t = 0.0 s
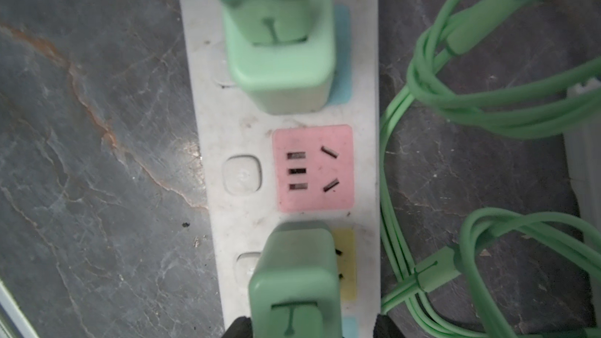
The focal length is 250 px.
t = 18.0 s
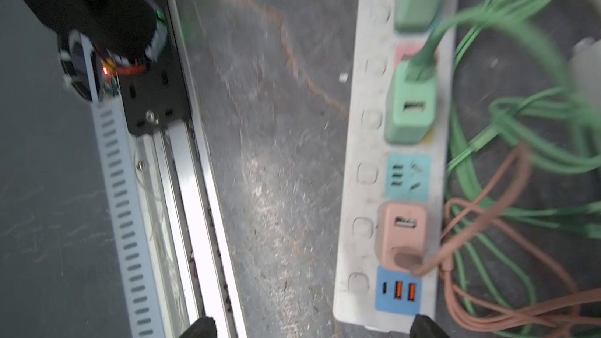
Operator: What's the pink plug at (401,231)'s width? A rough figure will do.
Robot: approx. 3 cm
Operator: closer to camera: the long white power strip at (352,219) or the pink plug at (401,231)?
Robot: the pink plug
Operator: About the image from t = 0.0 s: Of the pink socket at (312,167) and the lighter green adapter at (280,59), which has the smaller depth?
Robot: the lighter green adapter
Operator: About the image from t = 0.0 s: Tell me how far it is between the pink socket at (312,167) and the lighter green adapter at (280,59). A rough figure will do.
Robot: approx. 5 cm
